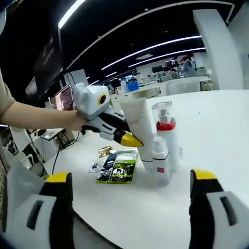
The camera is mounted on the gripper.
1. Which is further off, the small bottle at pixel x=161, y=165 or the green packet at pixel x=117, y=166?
green packet
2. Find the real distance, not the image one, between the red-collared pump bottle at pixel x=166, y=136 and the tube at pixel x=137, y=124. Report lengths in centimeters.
6.4
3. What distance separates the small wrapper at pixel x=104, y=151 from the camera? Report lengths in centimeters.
44.3
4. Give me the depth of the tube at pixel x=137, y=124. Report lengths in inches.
8.9
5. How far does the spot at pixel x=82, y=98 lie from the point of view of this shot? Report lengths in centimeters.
22.0
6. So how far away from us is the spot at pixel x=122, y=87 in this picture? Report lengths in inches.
119.7
